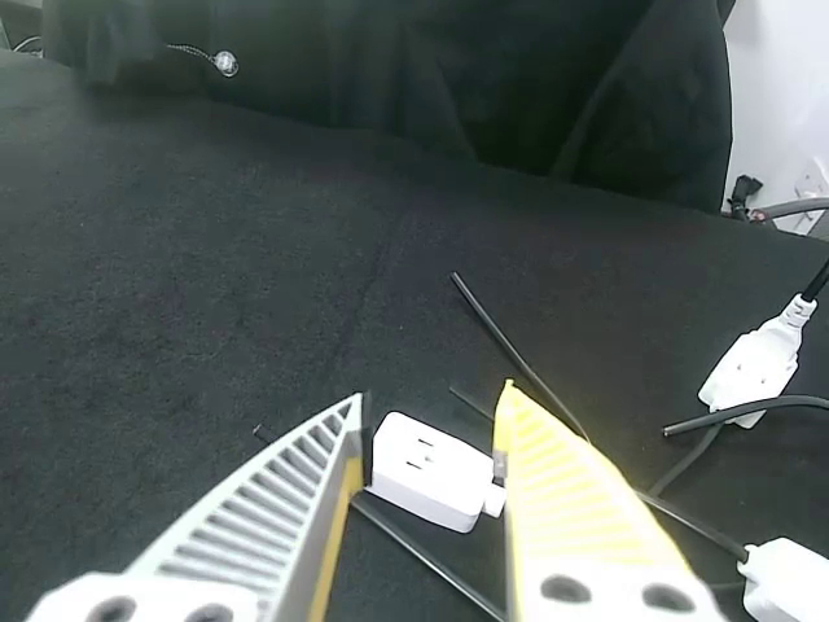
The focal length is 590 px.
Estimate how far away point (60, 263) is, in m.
0.307
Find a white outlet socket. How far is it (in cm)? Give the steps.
Pixel: (424, 473)
Edges: (418, 516), (454, 436)
Span in pixels = sqrt((454 - 418)^2 + (516 - 436)^2) = 88 px
Physical span: about 3.3 cm
Distance from the camera = focal length * physical span / span in pixels = 590 * 3.3 / 88 = 22.1 cm
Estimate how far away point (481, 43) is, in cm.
42.7
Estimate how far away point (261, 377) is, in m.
0.272
